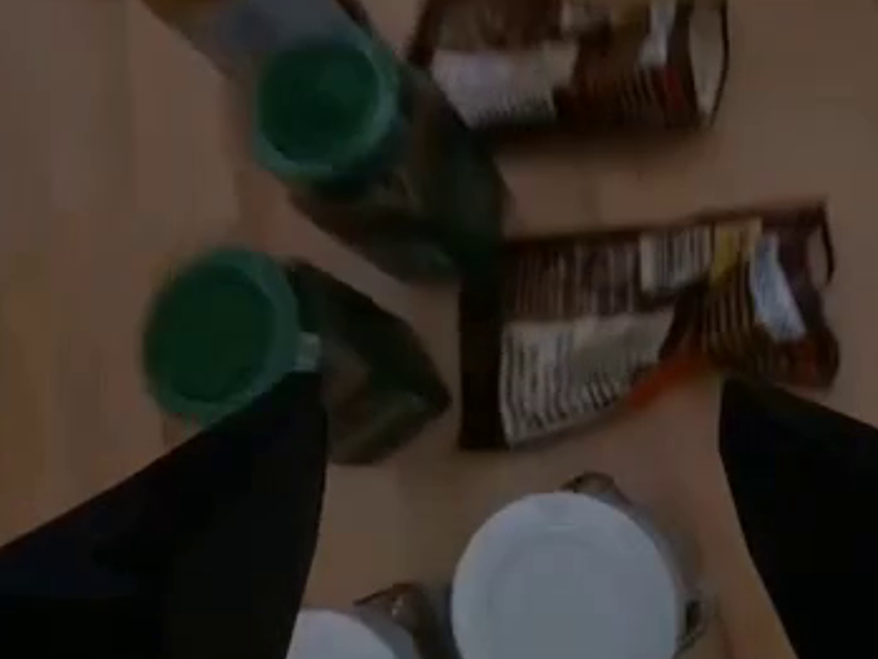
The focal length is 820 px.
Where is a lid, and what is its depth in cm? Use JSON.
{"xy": [567, 597], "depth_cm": 15.7}
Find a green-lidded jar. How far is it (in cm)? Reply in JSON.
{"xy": [260, 323], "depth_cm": 19.4}
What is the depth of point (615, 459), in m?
0.266
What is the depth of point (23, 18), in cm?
41.0
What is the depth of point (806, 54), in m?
0.283
